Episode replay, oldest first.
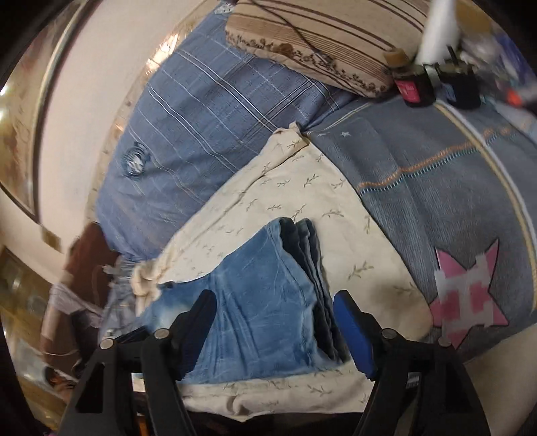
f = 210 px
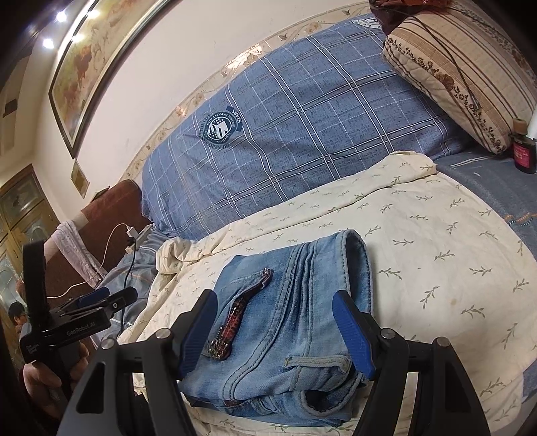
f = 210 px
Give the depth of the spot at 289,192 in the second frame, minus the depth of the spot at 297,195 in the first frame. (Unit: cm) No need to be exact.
25 centimetres
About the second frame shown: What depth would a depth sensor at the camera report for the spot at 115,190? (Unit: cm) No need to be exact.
~95 centimetres
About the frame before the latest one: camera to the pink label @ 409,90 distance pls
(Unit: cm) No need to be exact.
~18 centimetres
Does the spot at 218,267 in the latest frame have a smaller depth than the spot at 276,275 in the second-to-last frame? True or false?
false
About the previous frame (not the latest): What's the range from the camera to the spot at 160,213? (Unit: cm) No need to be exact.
~65 centimetres
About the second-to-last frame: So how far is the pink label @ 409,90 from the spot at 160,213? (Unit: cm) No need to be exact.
~76 centimetres
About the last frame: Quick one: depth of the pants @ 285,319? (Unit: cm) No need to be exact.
~19 centimetres
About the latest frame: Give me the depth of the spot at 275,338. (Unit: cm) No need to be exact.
~18 centimetres
